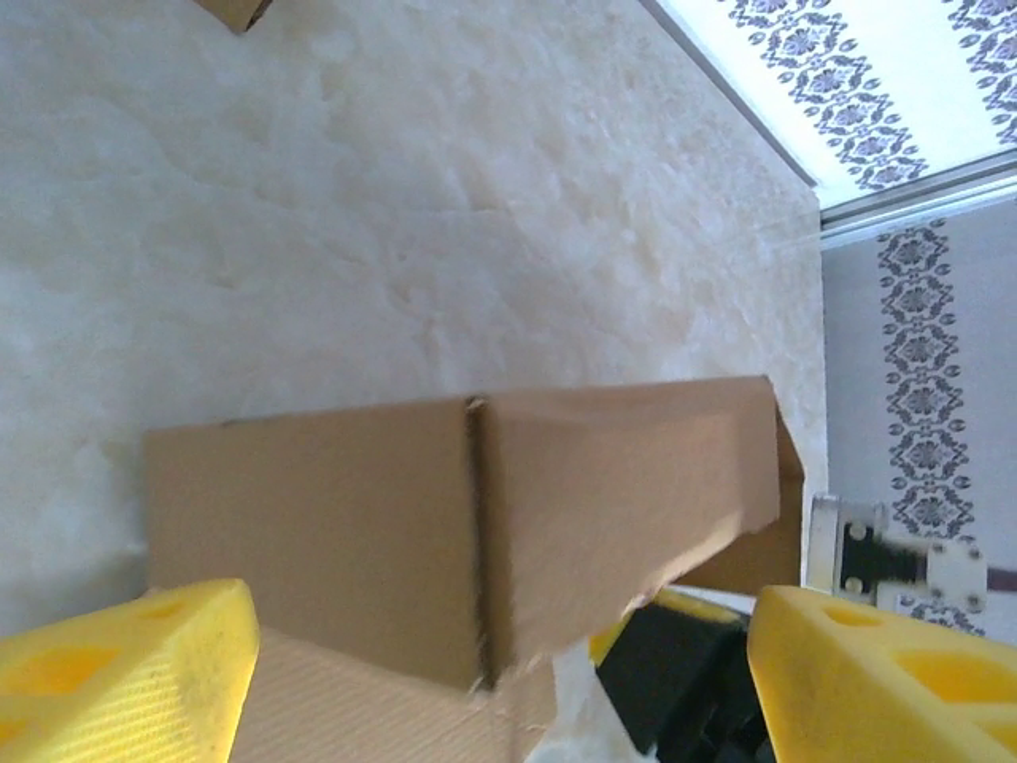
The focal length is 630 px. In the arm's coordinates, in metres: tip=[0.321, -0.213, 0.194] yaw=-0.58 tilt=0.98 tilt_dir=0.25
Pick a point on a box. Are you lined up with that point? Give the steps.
Box: at (433, 544)
Spot straight below the gripper: (184, 563)
Error right in the picture ≈ 0.007 m
Error up in the picture ≈ 0.009 m
Picture right, in the arm's axes = (cos(yaw), sin(yaw)) = (cos(-0.58), sin(-0.58)) = (0.836, -0.548)
Picture up, in the arm's axes = (-sin(yaw), cos(yaw)) = (0.548, 0.836)
Move = error right × picture right + error up × picture up = 0.007 × (0.836, -0.548) + 0.009 × (0.548, 0.836) = (0.011, 0.004) m
Target = tip + move = (0.321, -0.213) + (0.011, 0.004) = (0.332, -0.209) m
Length of the move = √(0.011² + 0.004²) = 0.012 m
Lined up (within 0.02 m)? 0.012 < 0.02, so yes
